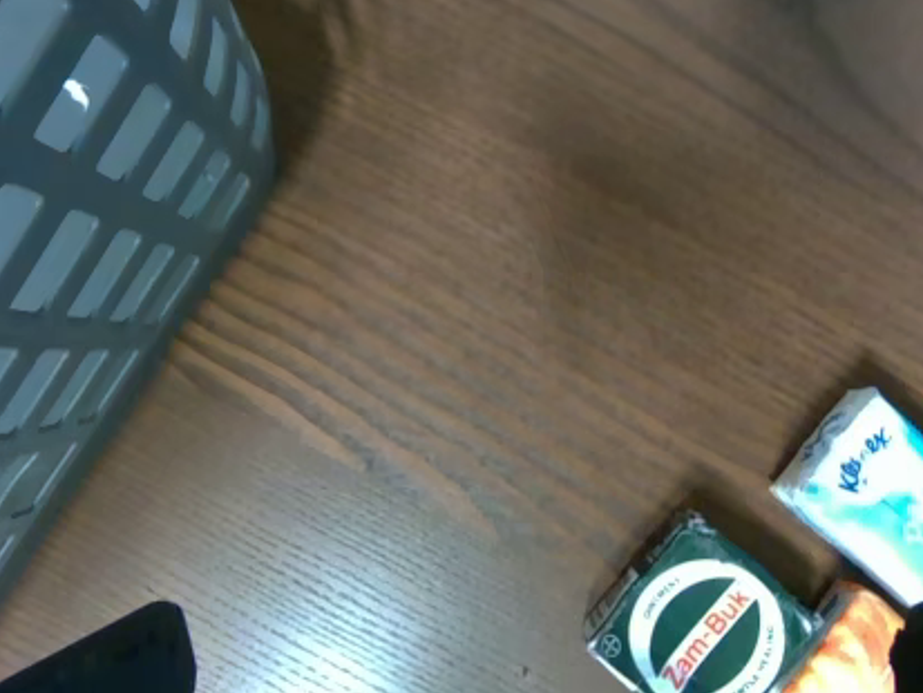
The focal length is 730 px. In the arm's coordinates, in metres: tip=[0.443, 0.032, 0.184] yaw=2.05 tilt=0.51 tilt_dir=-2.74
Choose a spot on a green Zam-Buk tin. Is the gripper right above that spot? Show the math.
Green Zam-Buk tin: pixel (698, 627)
Going straight down, the gripper lands at: (512, 501)
Error right in the picture ≈ 0.067 m
Error up in the picture ≈ -0.043 m
Picture right, in the arm's axes = (cos(yaw), sin(yaw)) = (cos(2.05), sin(2.05)) = (-0.461, 0.887)
Picture up, in the arm's axes = (-sin(yaw), cos(yaw)) = (-0.887, -0.461)
Move = error right · picture right + error up · picture up = 0.067 · (-0.461, 0.887) + (-0.043) · (-0.887, -0.461) = (0.007, 0.079) m
Goal = tip + move = (0.443, 0.032) + (0.007, 0.079) = (0.450, 0.111) m
Length of the move = √(0.007² + 0.079²) = 0.079 m
Lined up (within 0.02 m)? 0.079 ≥ 0.02, so no
